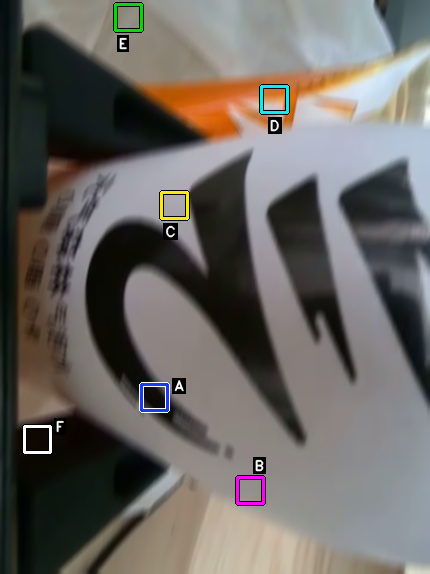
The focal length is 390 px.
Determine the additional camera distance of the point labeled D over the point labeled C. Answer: 5.4 centimetres
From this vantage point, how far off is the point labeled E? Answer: 15.3 centimetres
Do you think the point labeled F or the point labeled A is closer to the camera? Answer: The point labeled A
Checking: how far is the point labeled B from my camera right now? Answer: 6.0 centimetres
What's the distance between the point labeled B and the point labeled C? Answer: 4.5 centimetres
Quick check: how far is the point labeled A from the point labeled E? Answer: 16.1 centimetres
